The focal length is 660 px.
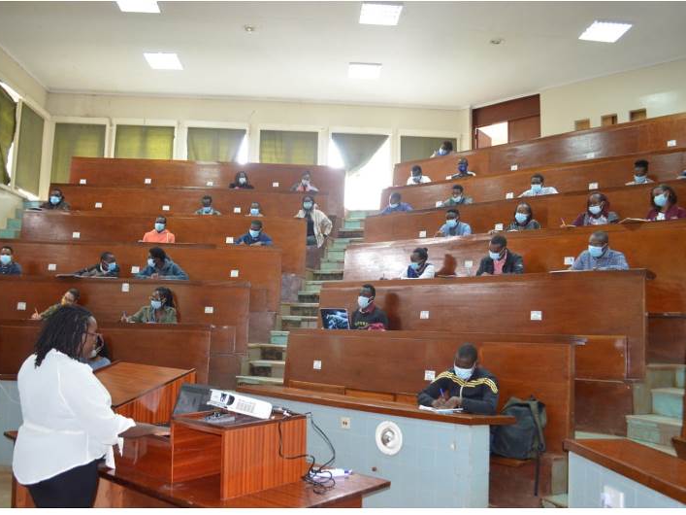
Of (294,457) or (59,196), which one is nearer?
(294,457)

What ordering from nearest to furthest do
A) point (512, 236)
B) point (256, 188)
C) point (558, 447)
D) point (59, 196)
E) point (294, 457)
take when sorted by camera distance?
1. point (294, 457)
2. point (558, 447)
3. point (512, 236)
4. point (59, 196)
5. point (256, 188)

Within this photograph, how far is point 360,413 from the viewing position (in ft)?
10.6

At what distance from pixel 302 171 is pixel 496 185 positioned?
2.93 meters

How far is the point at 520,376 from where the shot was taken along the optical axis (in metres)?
3.53

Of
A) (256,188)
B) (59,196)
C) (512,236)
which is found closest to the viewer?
(512,236)

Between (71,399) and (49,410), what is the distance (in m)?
0.07

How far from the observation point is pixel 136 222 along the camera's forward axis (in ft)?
23.5

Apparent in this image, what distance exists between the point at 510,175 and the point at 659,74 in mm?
3429

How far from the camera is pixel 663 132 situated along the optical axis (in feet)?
24.0

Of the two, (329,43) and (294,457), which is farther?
(329,43)

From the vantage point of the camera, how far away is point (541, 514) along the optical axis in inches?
96.1

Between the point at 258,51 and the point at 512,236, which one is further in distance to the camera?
the point at 258,51

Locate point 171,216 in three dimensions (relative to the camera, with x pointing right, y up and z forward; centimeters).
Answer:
(-187, 45, 714)

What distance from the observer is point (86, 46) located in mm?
8865

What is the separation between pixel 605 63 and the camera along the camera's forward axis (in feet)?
29.9

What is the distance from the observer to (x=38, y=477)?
1.87 meters

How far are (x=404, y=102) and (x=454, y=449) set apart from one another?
336 inches

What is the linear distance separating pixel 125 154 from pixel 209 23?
10.5 ft

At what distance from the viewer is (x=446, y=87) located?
33.0ft

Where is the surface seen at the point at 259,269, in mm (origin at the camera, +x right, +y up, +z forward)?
(-763, -111, 6005)

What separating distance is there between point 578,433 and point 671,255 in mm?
1548

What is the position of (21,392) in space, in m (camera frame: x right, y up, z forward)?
(-0.96, -0.40, 1.95)
